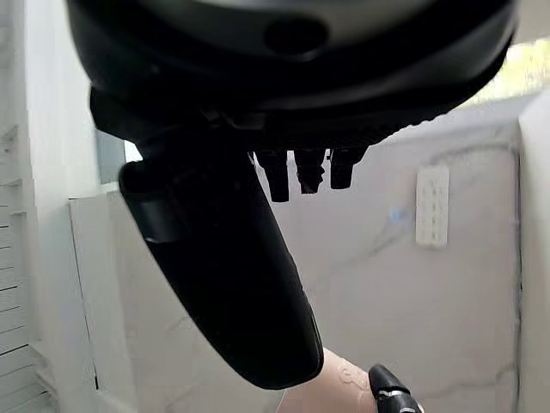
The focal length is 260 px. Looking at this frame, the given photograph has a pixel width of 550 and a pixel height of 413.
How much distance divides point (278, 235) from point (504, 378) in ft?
2.782

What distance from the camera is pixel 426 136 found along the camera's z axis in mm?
663

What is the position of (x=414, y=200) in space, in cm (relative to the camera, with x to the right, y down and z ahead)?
(37.2, -3.8, 68.6)

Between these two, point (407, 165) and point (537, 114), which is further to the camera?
point (407, 165)

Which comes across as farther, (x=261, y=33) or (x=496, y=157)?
(x=496, y=157)

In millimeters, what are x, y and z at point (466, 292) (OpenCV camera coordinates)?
(473, 189, 636)

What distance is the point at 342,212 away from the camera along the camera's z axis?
80.2 cm

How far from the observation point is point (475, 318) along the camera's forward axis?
630 millimetres

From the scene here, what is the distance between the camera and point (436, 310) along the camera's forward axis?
0.678m

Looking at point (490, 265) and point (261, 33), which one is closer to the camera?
point (261, 33)

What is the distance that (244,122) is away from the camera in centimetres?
6.0

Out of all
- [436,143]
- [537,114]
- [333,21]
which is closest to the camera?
[333,21]

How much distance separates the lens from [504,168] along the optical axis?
58.1 cm

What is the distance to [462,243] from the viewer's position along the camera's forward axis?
2.076 feet

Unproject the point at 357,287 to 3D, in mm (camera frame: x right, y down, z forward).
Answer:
(254, 223, 794)

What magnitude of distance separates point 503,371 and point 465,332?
11.0cm

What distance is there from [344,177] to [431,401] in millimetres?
852

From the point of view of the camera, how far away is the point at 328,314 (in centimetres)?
85.7

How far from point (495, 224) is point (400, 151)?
27.8 cm

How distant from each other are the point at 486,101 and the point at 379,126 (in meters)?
0.747

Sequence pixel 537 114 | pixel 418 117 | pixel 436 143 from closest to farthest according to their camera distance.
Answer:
pixel 418 117, pixel 537 114, pixel 436 143

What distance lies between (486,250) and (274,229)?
0.730m

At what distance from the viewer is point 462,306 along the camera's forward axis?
643mm
